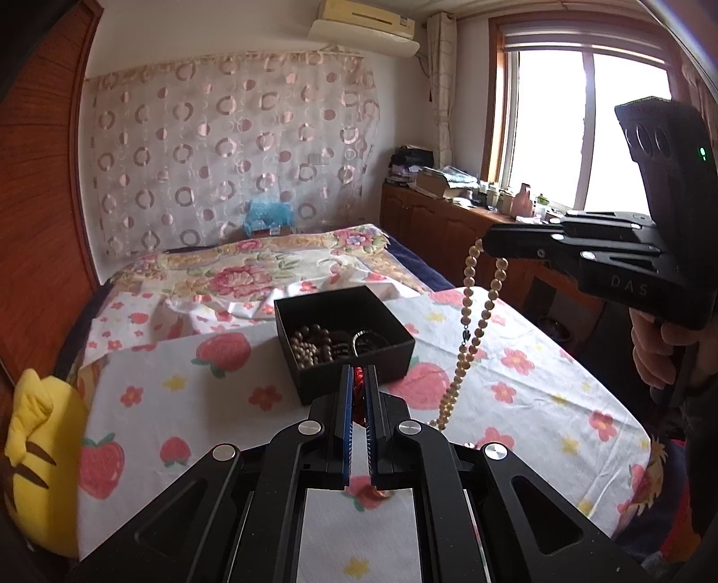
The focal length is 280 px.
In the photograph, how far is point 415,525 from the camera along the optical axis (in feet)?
0.552

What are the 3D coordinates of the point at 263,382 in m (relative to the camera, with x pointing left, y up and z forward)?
(0.108, -0.088, 0.293)

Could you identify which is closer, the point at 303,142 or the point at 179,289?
the point at 179,289

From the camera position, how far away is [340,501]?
18.7 cm

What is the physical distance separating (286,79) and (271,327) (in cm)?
202.6

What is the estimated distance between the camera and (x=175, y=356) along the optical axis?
305 millimetres

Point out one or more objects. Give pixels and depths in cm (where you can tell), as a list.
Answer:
- pearl necklace [466, 332]
- black open box [343, 334]: 34.6 cm
- table [188, 394]: 25.9 cm

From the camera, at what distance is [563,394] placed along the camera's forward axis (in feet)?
0.945

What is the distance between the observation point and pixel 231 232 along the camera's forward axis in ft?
6.277

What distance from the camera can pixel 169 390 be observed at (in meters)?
0.258

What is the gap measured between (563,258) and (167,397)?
37.7 cm

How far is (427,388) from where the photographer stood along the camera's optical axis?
304 millimetres

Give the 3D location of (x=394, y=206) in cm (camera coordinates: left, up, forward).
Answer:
(-29.9, 82.9, 219.7)

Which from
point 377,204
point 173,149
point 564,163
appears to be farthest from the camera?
point 377,204

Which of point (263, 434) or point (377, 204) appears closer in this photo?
point (263, 434)

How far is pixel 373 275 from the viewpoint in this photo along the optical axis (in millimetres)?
947

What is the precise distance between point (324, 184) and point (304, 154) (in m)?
0.296

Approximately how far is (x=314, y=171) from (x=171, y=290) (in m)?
1.464
